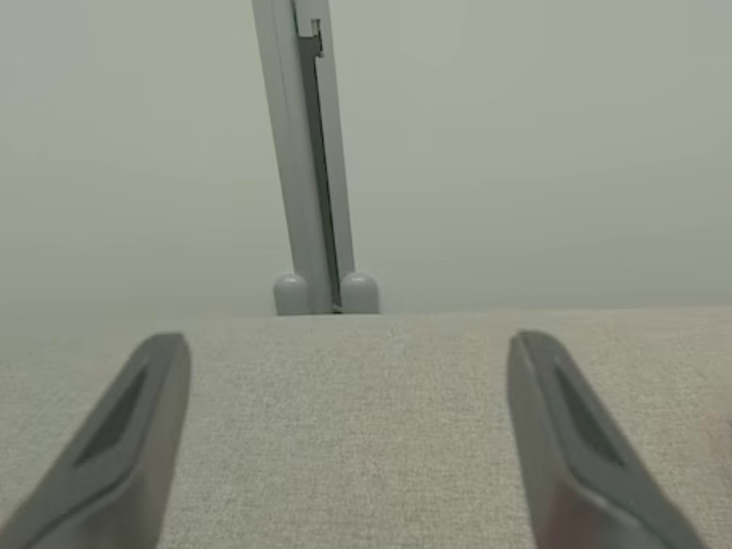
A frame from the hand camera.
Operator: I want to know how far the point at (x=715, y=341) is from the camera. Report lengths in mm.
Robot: approx. 449 millimeters
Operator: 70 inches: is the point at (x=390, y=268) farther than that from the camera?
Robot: no
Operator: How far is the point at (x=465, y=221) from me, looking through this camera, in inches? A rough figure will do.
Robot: approx. 32 inches
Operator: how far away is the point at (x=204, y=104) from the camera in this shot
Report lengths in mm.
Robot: approx. 780 millimeters
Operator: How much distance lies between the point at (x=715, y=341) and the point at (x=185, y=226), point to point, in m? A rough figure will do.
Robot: approx. 0.56 meters
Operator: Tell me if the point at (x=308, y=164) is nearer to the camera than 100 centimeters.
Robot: yes
